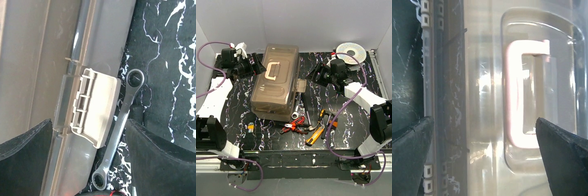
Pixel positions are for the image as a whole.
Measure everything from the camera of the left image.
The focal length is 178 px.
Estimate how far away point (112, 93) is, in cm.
19.4
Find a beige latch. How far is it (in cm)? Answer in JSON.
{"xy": [93, 107], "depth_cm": 22.2}
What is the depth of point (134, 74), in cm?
28.8
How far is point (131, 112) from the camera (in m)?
0.28
